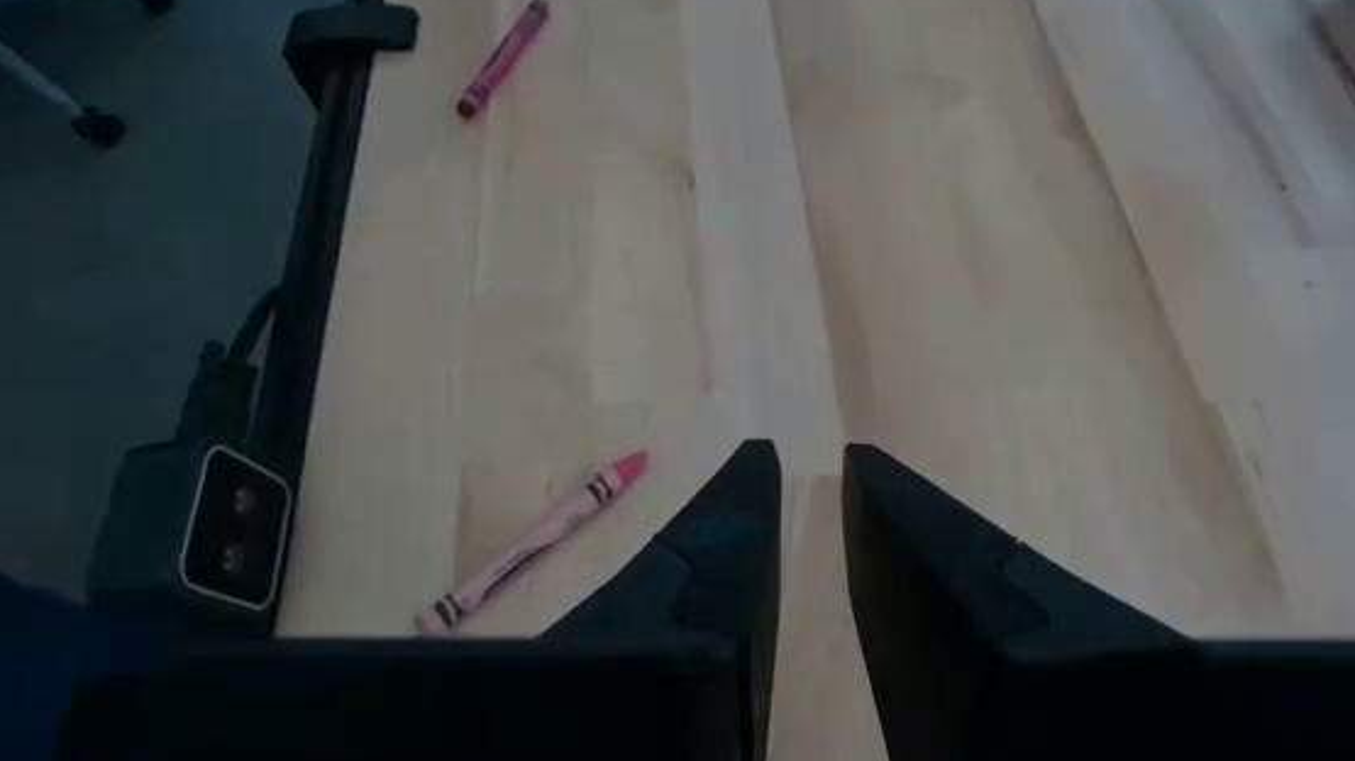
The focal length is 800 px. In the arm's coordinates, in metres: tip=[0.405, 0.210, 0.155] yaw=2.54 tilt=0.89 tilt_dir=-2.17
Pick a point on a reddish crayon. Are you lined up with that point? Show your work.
Reddish crayon: pixel (538, 542)
Spot straight below the gripper: (777, 661)
Offset right in the picture ≈ -0.080 m
Offset up in the picture ≈ 0.037 m
Picture right, in the arm's axes = (cos(yaw), sin(yaw)) = (cos(2.54), sin(2.54)) = (-0.824, 0.566)
Picture up, in the arm's axes = (-sin(yaw), cos(yaw)) = (-0.566, -0.824)
Move = offset right × picture right + offset up × picture up = -0.080 × (-0.824, 0.566) + 0.037 × (-0.566, -0.824) = (0.045, -0.076) m
New position = tip + move = (0.405, 0.210) + (0.045, -0.076) = (0.450, 0.134) m
Length of the move = √(0.045² + (-0.076)²) = 0.088 m
Lined up (within 0.02 m)? 0.088 ≥ 0.02, so no
